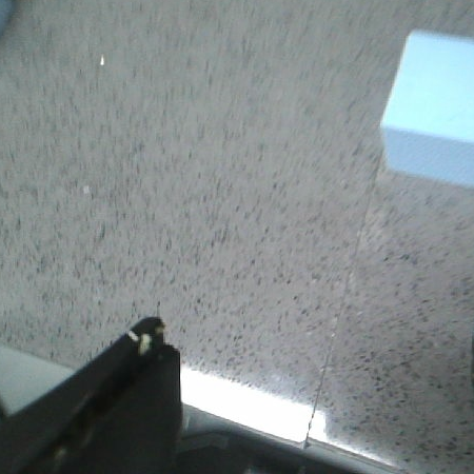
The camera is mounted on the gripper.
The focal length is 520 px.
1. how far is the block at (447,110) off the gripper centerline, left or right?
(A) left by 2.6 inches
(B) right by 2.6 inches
B
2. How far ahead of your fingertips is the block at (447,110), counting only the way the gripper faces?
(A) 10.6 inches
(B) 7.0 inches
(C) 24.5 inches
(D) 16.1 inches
B
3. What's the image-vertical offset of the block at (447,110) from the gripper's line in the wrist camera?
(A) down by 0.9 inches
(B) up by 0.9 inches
B
